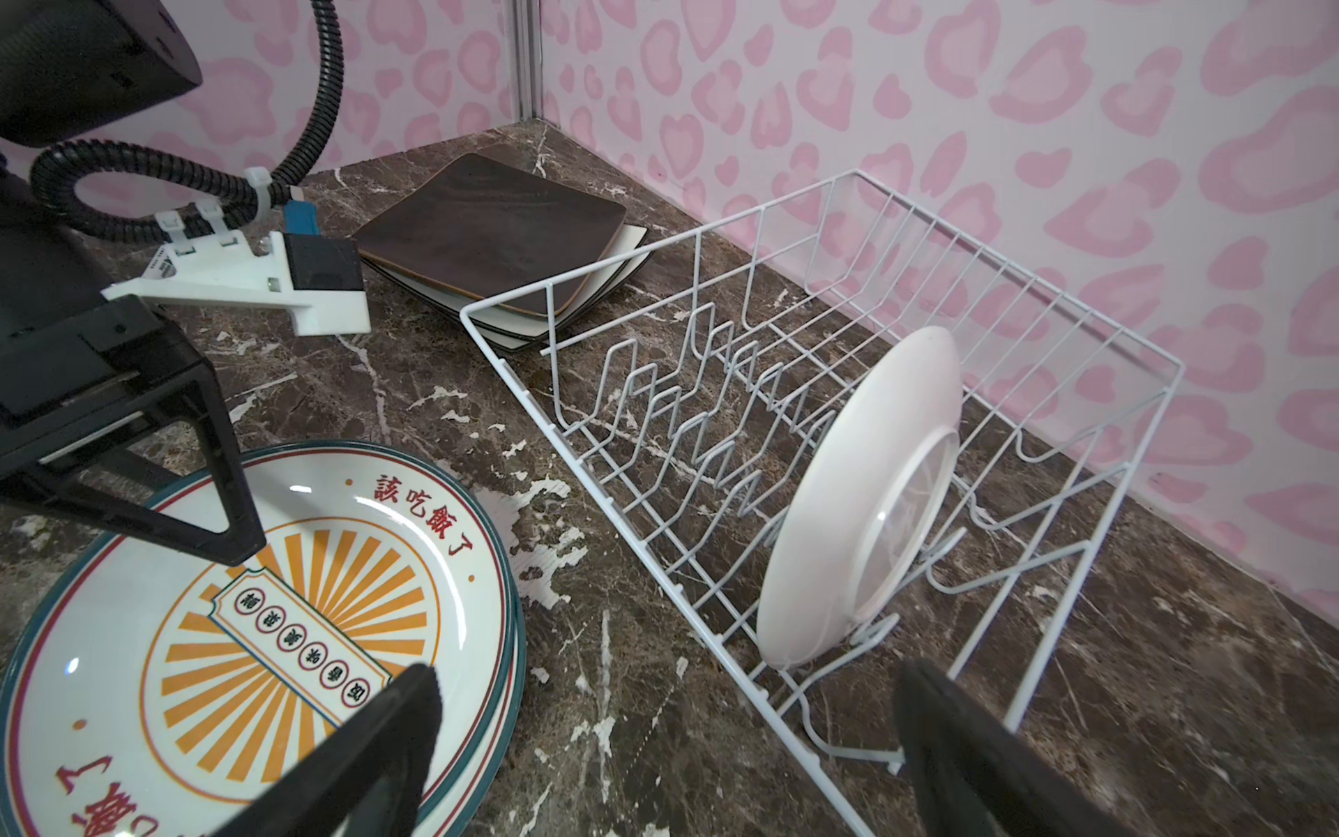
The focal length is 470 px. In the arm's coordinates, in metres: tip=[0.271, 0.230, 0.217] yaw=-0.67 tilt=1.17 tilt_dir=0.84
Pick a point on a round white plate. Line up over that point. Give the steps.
Round white plate: pixel (872, 489)
Going straight down, the gripper lands at: (604, 782)
Error right in the image ≈ 0.099 m
Error up in the image ≈ 0.085 m
Image right, in the arm's axes = (cos(yaw), sin(yaw)) = (cos(-0.67), sin(-0.67)) = (0.784, -0.621)
Image up, in the arm's axes = (-sin(yaw), cos(yaw)) = (0.621, 0.784)
Move = error right * image right + error up * image up = 0.099 * (0.784, -0.621) + 0.085 * (0.621, 0.784) = (0.130, 0.005) m
Goal = tip + move = (0.271, 0.230) + (0.130, 0.005) = (0.401, 0.235) m
Length of the move = sqrt(0.130^2 + 0.005^2) = 0.130 m
Lined up before moving (within 0.02 m)? 0.130 >= 0.02, so no
